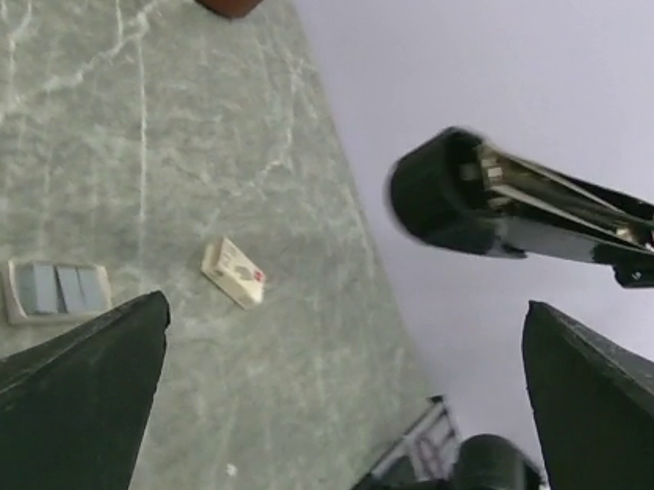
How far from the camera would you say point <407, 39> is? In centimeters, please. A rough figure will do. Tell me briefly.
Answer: About 84 cm from the camera.
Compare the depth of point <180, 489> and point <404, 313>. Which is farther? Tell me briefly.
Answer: That's point <404, 313>.
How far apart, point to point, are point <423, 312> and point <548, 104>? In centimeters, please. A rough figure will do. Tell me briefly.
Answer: About 32 cm.
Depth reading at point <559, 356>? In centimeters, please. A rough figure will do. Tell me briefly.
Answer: Roughly 12 cm from the viewpoint.
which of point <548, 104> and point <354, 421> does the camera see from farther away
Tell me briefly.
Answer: Point <548, 104> is the farther one.
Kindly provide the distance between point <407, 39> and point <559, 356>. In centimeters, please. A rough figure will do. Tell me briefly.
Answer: Best guess: 79 cm.
